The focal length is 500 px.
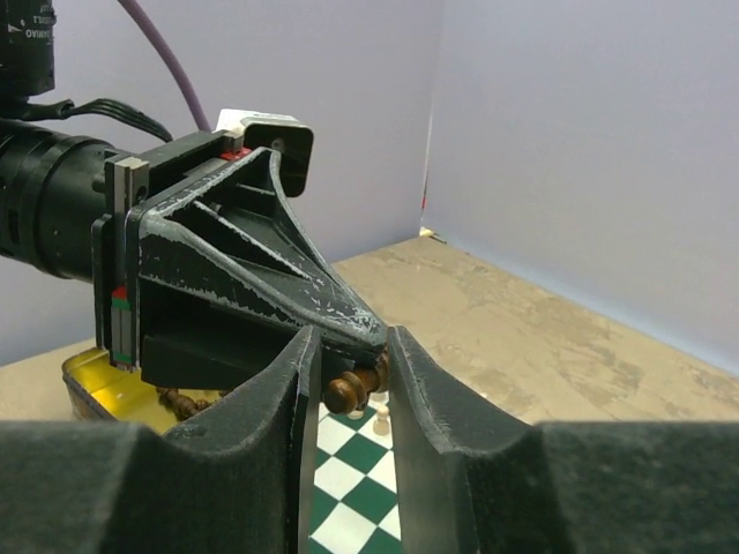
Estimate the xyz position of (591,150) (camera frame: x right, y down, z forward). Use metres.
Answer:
(0.295, -0.168, 0.673)

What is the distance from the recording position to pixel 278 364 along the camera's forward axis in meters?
0.110

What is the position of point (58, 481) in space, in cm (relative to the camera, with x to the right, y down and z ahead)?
(-2.0, 1.3, 3.1)

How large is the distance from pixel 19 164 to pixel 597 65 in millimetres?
658

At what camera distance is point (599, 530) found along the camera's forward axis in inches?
1.19

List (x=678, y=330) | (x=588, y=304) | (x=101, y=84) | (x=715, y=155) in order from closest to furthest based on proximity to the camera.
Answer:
1. (x=101, y=84)
2. (x=715, y=155)
3. (x=678, y=330)
4. (x=588, y=304)

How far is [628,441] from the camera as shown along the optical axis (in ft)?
0.111

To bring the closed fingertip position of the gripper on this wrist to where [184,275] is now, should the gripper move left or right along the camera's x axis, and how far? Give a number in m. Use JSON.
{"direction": "left", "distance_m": 0.051}

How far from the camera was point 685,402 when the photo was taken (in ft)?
1.761

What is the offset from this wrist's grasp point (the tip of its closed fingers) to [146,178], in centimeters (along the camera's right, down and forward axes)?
(-6.5, -4.8, 0.5)

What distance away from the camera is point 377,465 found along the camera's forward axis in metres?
0.439

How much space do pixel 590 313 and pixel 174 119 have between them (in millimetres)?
596

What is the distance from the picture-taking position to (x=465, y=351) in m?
0.603

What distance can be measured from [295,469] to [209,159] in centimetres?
15.2

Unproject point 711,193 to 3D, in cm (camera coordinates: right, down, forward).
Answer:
(39.1, -9.5, 57.8)

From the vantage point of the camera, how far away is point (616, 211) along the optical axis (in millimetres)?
668

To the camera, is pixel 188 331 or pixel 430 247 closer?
pixel 188 331

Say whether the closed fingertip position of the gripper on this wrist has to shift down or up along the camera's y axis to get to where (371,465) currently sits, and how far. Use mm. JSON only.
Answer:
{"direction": "down", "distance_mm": 149}

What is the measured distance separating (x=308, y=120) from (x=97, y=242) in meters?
0.601

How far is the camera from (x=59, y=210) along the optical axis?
17.8 cm

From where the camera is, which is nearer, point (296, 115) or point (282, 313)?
point (282, 313)

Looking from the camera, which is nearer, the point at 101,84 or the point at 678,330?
the point at 101,84

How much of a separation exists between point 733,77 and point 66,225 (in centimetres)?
63.8

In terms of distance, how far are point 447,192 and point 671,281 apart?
387 millimetres

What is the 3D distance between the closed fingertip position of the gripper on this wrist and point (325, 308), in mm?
15

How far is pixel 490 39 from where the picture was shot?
2.456 ft

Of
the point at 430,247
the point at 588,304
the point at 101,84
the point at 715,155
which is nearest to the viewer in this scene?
the point at 101,84
